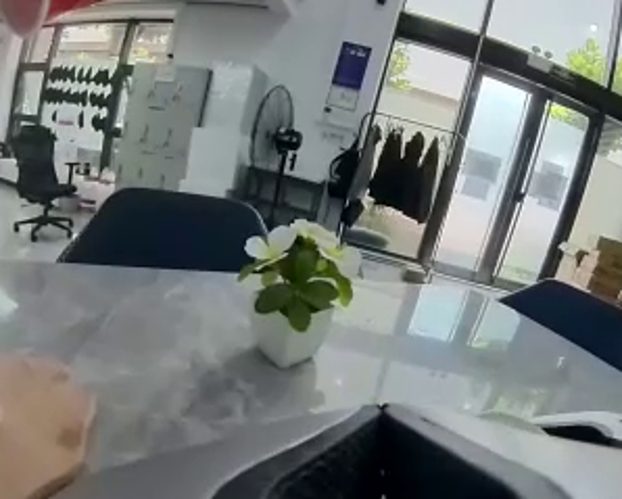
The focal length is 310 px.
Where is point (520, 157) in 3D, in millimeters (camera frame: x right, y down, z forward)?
(2302, -1058, 2920)

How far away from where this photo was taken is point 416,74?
2.982m

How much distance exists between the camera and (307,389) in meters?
0.301

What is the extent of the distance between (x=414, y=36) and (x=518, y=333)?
11.395ft

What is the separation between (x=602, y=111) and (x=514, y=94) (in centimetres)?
118.3

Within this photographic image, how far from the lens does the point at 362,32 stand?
9.203 ft

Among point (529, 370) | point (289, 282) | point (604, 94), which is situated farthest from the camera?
point (604, 94)

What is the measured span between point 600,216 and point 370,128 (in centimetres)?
305.3

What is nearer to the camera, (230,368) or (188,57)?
(230,368)

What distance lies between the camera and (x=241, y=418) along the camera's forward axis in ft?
0.827

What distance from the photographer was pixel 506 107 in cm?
285.4

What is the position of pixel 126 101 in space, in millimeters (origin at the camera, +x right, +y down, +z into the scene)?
(-2464, -1886, 3747)

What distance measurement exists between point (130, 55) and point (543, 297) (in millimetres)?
4939

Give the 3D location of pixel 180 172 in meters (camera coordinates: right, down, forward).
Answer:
(-1.288, -0.744, 3.034)

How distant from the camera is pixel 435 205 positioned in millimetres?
3245

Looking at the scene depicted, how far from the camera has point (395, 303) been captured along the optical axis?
0.546 meters

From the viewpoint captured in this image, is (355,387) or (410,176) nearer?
(355,387)

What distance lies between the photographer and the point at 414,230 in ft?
11.194

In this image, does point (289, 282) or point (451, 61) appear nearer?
point (289, 282)

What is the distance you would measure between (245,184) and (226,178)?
260mm

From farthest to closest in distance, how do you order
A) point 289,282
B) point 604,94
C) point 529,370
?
point 604,94 > point 529,370 > point 289,282

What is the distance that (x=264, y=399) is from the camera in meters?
0.278

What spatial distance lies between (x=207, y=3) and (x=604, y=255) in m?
5.026
